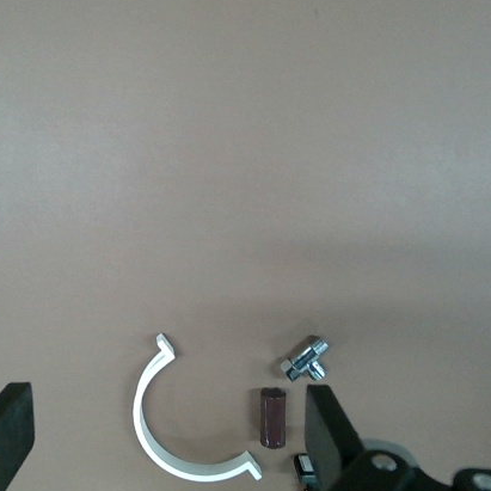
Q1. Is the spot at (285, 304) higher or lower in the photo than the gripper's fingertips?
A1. higher

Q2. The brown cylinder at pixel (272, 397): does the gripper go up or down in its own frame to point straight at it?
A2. down

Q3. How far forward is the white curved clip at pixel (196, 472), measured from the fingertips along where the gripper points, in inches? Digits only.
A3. 13.6

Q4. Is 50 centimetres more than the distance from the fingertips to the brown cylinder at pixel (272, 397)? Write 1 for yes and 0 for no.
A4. 1

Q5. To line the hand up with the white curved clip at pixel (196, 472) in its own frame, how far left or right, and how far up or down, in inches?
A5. right 0.3 and down 9.5

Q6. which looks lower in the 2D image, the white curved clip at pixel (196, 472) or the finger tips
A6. the white curved clip at pixel (196, 472)

